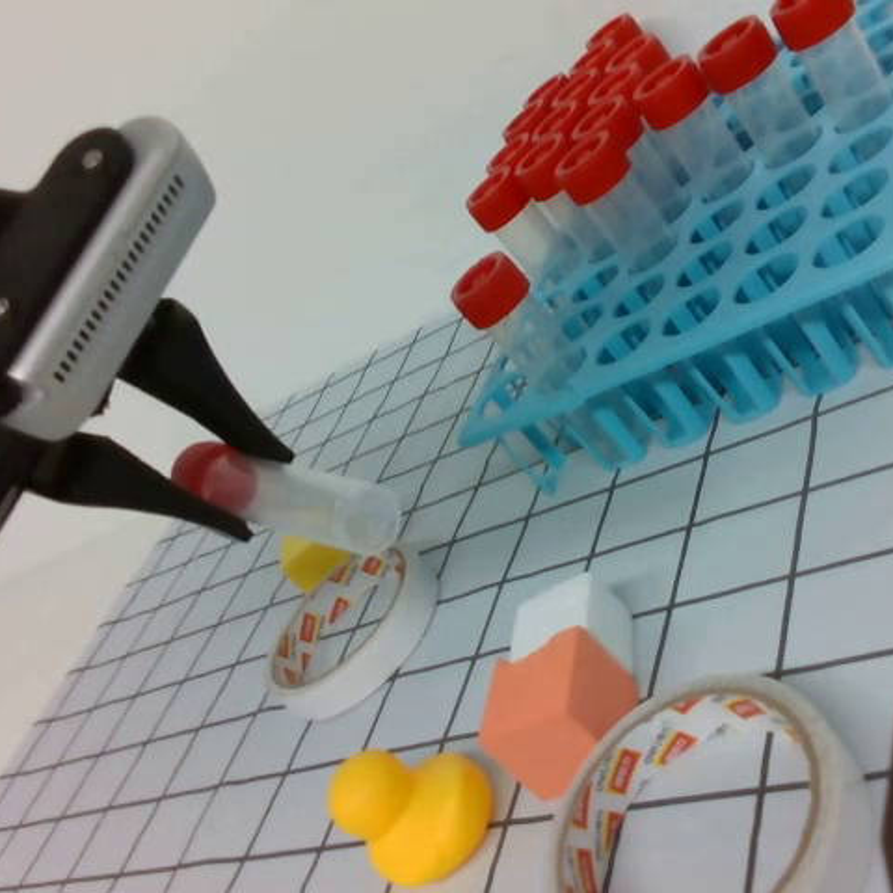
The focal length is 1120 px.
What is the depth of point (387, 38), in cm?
66.0
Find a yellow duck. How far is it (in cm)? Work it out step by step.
Position in the image: (419, 817)
Edges: (329, 814), (489, 822)
Apparent size = sqrt((489 - 329)^2 + (822 - 814)^2) = 160 px
Real size: about 5.3 cm
Depth = focal length * real size / apparent size = 1120 * 5.3 / 160 = 37.1 cm
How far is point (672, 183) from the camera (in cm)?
47.6
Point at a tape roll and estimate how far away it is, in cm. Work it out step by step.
Position in the image: (319, 679)
Edges: (283, 702), (421, 564)
Apparent size = sqrt((421 - 283)^2 + (702 - 564)^2) = 195 px
Real size: about 8.6 cm
Depth = focal length * real size / apparent size = 1120 * 8.6 / 195 = 49.4 cm
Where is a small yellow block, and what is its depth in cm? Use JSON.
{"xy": [307, 562], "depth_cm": 56.4}
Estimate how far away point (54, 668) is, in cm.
82.4
